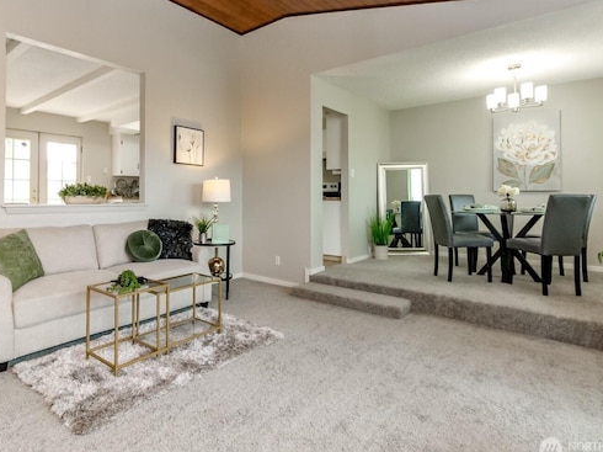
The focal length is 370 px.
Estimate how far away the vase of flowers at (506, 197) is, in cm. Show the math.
Endpoints: (507, 184), (507, 211)
Actual span ≈ 30.0 cm
Apparent span = 211 - 184 = 27 px
Distance = focal length · actual span / apparent span = 370 · 30.0 / 27 = 411.1 cm
